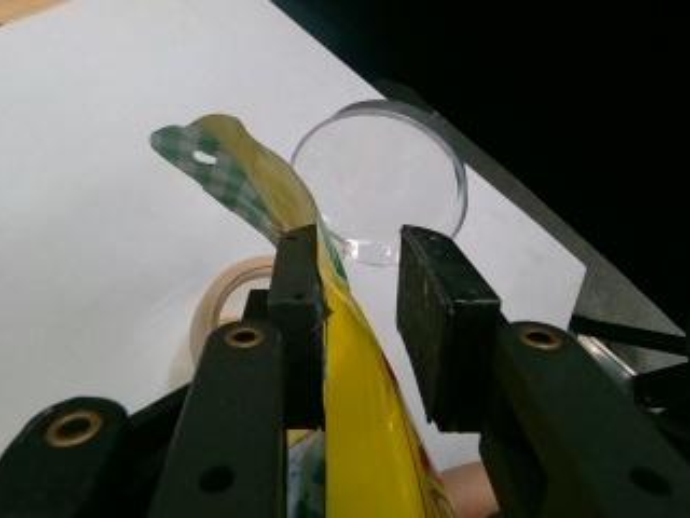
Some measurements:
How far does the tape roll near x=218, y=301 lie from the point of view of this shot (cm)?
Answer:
21.1 centimeters from the camera.
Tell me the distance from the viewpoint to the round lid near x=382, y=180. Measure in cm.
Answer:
Roughly 21.0 centimeters from the viewpoint.
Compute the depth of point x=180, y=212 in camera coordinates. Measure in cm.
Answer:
Looks like 32.4 centimeters.
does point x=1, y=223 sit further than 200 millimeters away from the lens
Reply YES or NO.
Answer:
YES
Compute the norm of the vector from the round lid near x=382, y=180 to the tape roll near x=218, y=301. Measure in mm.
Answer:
I get 92 millimeters.
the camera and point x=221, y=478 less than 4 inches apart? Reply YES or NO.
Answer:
YES
